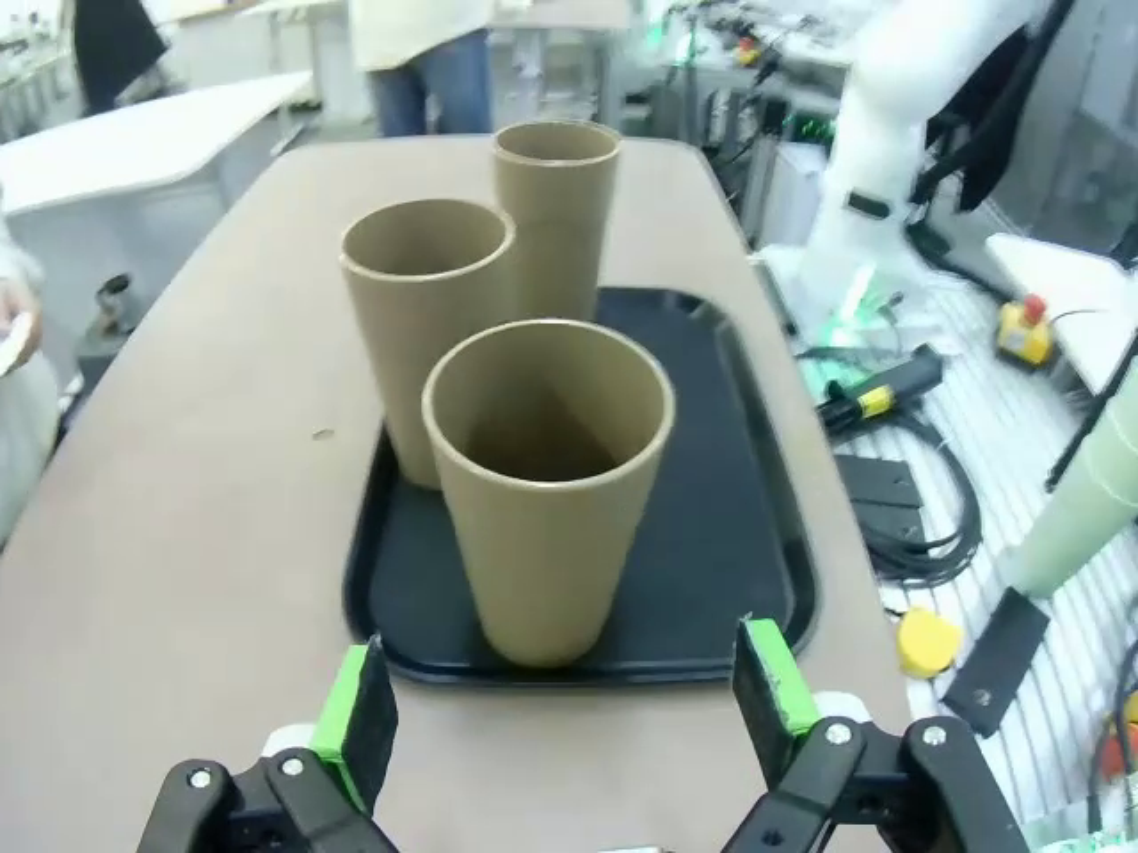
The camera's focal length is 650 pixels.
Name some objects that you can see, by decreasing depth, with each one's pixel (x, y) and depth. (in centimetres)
black chair: [116, 43]; 248.2 cm
white table: [1094, 340]; 70.7 cm
white table: [1007, 425]; 67.1 cm
yellow round object: [927, 642]; 45.7 cm
brown cup: [555, 178]; 37.4 cm
black tray: [717, 542]; 37.3 cm
white table: [169, 583]; 33.1 cm
brown cup: [548, 438]; 29.2 cm
brown cup: [424, 278]; 27.2 cm

